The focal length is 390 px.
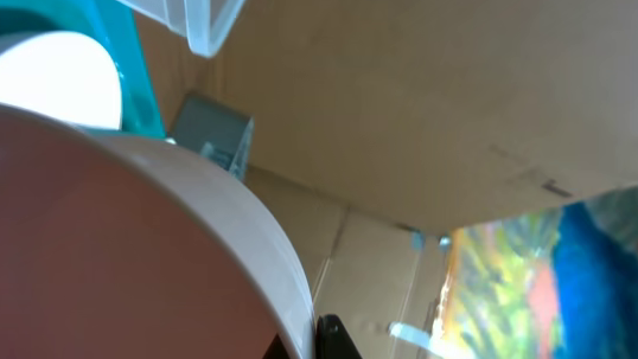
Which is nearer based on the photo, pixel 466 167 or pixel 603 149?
pixel 603 149

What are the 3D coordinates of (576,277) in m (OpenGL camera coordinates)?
(0.793, -0.303, -1.176)

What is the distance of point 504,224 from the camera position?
119.4 centimetres

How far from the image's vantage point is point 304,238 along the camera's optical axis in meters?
1.099

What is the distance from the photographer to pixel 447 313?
1087 mm

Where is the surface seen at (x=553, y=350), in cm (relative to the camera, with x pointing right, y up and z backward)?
(68.1, -49.7, -110.2)

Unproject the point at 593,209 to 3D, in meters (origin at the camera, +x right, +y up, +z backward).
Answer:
(0.893, -0.097, -1.253)

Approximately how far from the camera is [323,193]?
1.178 m

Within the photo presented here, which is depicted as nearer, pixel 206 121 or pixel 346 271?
pixel 206 121

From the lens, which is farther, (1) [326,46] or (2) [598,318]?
(2) [598,318]

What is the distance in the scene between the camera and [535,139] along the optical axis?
0.700 m

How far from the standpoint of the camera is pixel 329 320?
0.278 ft

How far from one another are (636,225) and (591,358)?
1.535 ft

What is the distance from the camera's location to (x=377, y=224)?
113.9 cm

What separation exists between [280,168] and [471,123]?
1.885ft

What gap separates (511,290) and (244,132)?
3.167 ft

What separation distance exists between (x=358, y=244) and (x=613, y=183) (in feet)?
2.010

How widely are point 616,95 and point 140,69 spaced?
62.7 centimetres

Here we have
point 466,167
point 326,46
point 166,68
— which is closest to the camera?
point 166,68

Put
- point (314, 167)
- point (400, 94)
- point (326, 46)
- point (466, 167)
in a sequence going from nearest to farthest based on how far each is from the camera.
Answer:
point (326, 46) → point (400, 94) → point (466, 167) → point (314, 167)

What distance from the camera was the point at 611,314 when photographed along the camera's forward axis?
1.159 meters

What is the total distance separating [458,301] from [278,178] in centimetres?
63.4

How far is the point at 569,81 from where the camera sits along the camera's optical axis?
56.4 centimetres
